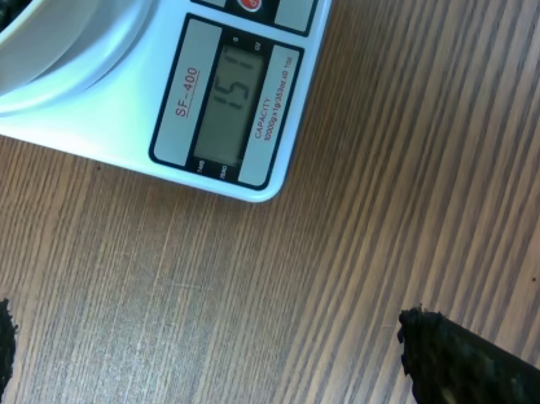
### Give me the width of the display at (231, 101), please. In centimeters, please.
2.1 cm.

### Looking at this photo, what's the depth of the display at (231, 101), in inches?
7.4 in.

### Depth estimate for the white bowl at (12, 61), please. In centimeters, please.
11.5 cm.

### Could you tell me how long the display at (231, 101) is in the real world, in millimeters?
51 mm.

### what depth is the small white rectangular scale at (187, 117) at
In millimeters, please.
187 mm.

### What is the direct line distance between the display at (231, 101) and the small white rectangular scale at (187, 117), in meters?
0.021 m.

